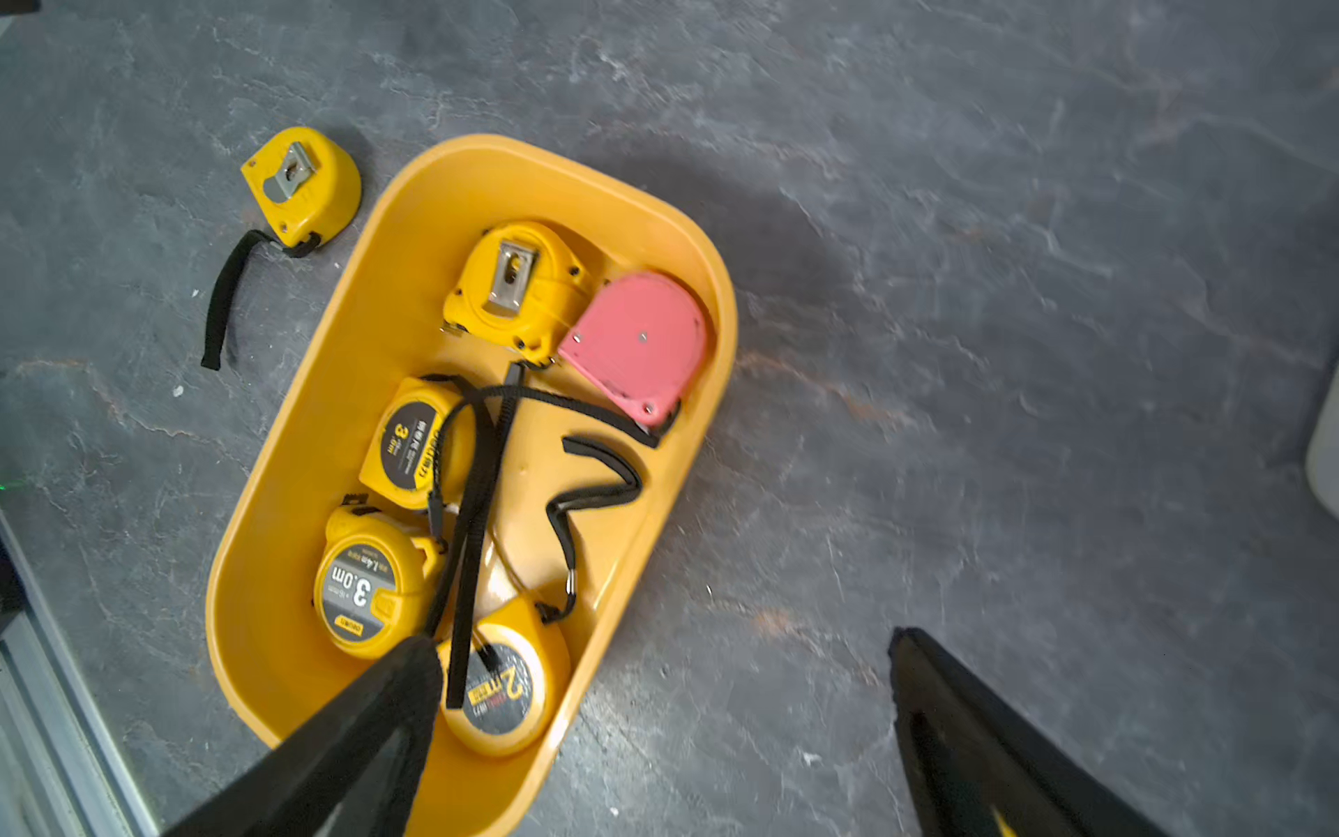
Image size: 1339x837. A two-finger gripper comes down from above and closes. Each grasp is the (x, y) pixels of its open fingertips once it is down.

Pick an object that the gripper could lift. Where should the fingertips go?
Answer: [[258, 257], [349, 135]]

